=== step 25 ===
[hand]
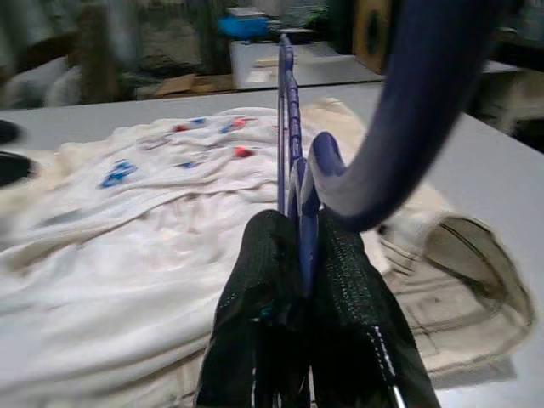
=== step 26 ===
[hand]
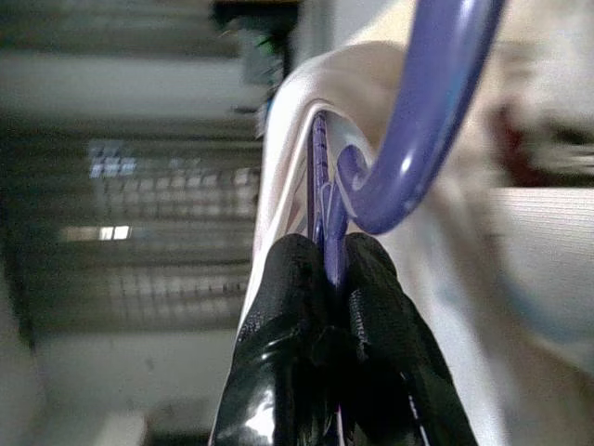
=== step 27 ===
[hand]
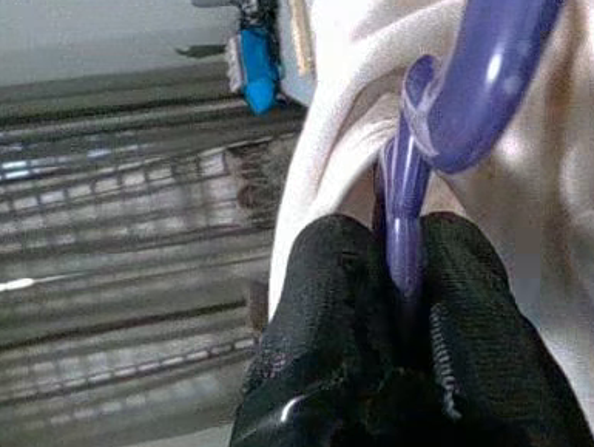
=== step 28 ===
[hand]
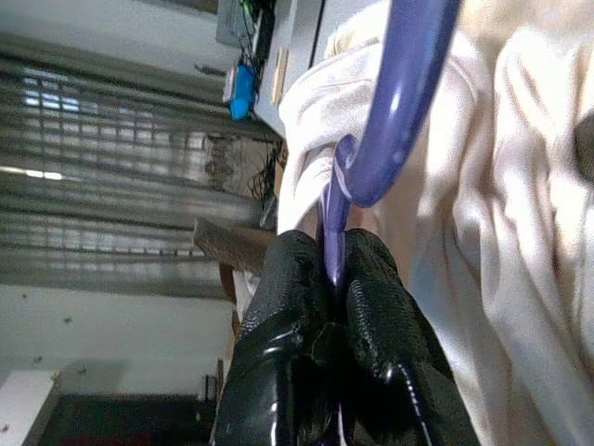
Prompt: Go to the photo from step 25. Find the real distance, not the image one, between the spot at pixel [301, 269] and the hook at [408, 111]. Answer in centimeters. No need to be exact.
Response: About 4 centimeters.

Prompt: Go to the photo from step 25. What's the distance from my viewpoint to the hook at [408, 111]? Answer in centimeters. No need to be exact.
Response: About 4 centimeters.

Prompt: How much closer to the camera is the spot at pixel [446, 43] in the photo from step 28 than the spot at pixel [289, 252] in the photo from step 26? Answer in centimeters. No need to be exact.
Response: 3 centimeters.

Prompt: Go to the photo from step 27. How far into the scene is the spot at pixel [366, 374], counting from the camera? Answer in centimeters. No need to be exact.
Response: About 6 centimeters.

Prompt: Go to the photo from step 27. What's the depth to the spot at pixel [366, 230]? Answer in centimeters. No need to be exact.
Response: About 8 centimeters.

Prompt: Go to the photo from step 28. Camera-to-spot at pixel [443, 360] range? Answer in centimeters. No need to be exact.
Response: About 6 centimeters.

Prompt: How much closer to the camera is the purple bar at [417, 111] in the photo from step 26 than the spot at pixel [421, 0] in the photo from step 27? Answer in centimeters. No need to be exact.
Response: 6 centimeters.

